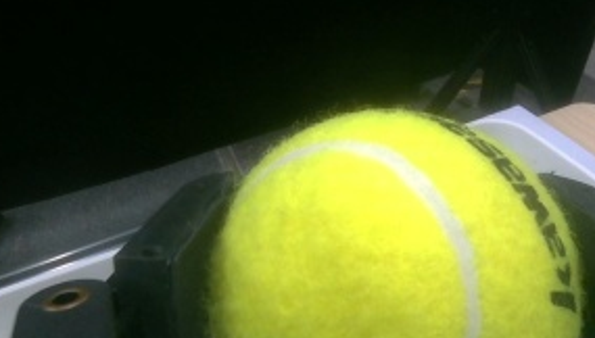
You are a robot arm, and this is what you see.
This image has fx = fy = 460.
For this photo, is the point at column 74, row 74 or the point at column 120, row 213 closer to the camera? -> the point at column 74, row 74
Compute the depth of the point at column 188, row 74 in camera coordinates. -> 110.0 cm
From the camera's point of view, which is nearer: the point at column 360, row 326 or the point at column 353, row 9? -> the point at column 360, row 326
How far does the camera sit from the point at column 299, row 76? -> 122.7 cm
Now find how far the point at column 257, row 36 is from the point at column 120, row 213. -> 62.2 cm
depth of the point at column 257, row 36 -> 110.0 cm
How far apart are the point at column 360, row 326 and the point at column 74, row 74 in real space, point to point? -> 107.4 cm
